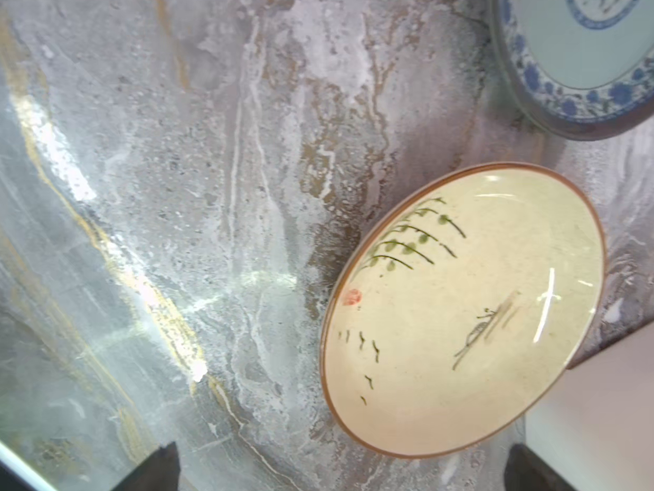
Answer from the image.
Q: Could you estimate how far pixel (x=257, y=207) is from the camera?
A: 0.175 m or so.
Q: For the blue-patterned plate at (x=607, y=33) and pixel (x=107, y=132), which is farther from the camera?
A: The blue-patterned plate at (x=607, y=33) is more distant.
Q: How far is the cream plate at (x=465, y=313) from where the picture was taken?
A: The depth is 0.225 m.
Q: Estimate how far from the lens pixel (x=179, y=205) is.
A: I'd say 0.166 m.
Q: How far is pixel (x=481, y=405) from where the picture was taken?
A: Somewhere near 0.242 m.
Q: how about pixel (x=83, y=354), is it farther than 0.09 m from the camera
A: yep
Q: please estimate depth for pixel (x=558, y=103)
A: It's 0.186 m away.
